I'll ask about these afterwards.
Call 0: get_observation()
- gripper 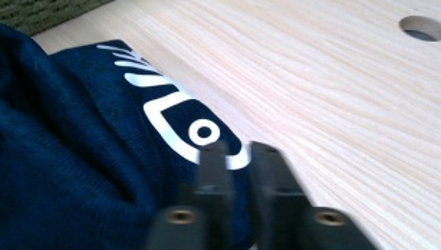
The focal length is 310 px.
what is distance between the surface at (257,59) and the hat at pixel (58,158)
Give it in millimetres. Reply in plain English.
Around 225 mm.
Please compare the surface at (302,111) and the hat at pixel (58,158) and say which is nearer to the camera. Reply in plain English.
The hat at pixel (58,158) is the nearer one.
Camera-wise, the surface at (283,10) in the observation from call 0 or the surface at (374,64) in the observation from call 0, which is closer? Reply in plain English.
Pretty sure it's the surface at (374,64) in the observation from call 0.
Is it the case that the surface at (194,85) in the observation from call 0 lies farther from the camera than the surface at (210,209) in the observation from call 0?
Yes.
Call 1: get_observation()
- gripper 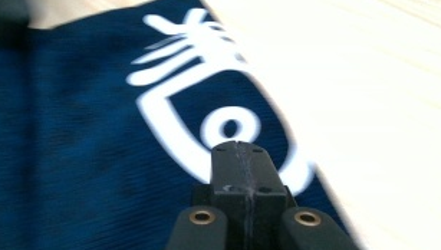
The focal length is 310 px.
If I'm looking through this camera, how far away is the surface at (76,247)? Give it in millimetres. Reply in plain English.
Approximately 140 mm.
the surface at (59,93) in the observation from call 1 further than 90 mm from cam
Yes.
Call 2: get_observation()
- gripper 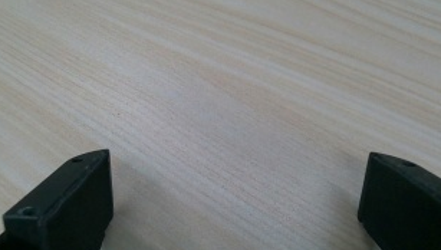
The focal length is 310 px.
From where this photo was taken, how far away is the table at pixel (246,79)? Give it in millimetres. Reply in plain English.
The depth is 133 mm.
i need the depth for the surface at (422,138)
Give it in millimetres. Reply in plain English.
Maybe 120 mm.
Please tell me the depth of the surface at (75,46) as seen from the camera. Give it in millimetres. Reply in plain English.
The depth is 139 mm.
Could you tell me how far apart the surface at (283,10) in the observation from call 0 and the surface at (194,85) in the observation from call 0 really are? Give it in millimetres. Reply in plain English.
Looks like 164 mm.
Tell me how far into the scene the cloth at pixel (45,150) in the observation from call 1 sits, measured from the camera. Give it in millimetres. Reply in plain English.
It's about 178 mm away.
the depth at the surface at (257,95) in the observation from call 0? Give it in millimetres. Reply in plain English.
The surface at (257,95) in the observation from call 0 sits about 288 mm away.
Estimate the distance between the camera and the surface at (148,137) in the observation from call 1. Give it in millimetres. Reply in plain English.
I'd estimate 184 mm.
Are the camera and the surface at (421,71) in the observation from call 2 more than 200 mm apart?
No.
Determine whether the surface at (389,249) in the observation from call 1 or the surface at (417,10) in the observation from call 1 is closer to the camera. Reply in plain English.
The surface at (389,249) in the observation from call 1 is closer.
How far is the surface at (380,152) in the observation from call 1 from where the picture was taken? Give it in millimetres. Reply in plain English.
183 mm from the camera.
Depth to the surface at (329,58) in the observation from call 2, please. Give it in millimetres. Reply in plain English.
That's 141 mm.
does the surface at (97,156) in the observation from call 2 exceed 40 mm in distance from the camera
Yes.
